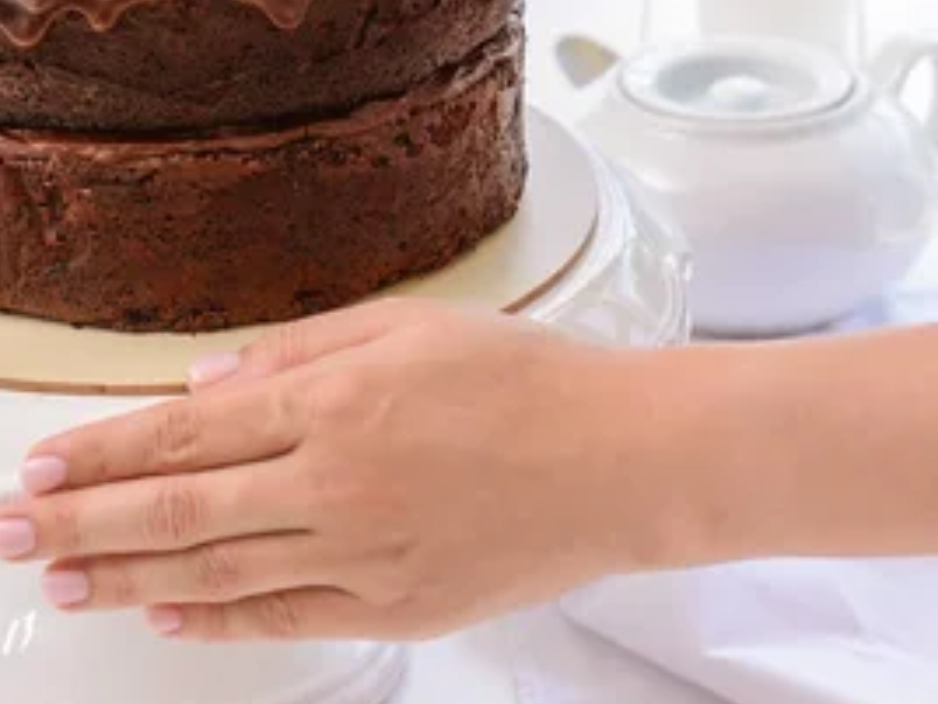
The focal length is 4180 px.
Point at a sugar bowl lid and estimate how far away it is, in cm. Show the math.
Location: (736, 82)
Edges: (621, 82), (855, 82)
Span in pixels = 855 - 621 = 234 px
Physical span ≈ 7.4 cm
Distance from the camera = focal length * physical span / span in pixels = 4180 * 7.4 / 234 = 132.2 cm
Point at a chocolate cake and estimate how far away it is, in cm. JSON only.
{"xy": [169, 85], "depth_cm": 109.7}
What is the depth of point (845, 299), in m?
1.303
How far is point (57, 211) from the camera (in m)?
1.108
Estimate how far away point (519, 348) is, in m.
1.008
